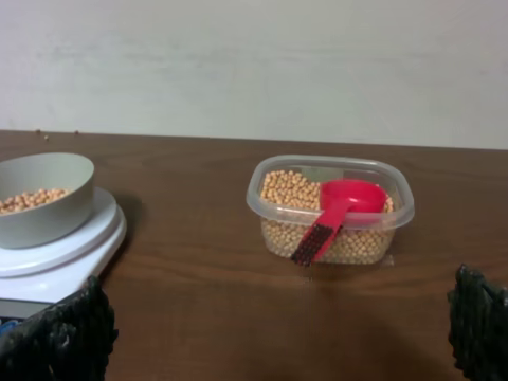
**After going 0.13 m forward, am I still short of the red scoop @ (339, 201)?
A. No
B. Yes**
B

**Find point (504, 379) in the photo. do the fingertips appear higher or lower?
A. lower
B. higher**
B

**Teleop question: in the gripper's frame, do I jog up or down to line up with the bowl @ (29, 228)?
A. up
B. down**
B

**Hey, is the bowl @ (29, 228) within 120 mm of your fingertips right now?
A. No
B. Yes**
A

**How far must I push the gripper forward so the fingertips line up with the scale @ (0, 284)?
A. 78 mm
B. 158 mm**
B

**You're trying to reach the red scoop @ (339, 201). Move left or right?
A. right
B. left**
A

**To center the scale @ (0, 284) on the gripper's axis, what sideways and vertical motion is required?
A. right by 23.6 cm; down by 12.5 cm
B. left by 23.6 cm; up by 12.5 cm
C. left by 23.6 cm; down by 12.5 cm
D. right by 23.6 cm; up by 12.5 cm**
C

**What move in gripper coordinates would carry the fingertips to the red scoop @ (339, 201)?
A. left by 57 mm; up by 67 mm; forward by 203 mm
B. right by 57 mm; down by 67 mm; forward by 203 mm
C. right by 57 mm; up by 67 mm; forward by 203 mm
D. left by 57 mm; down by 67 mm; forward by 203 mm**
B

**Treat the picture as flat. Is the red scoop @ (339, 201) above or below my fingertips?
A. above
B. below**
A

